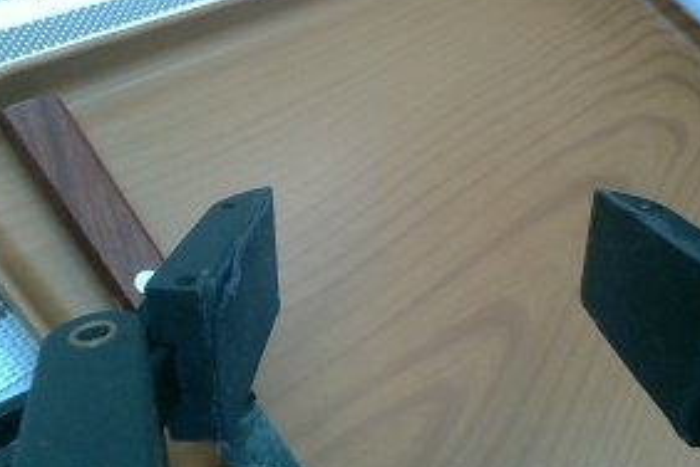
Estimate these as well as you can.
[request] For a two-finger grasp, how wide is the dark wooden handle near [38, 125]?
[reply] 1.4 centimetres.
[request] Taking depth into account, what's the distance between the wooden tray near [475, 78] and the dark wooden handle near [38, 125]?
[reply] 16.6 centimetres.
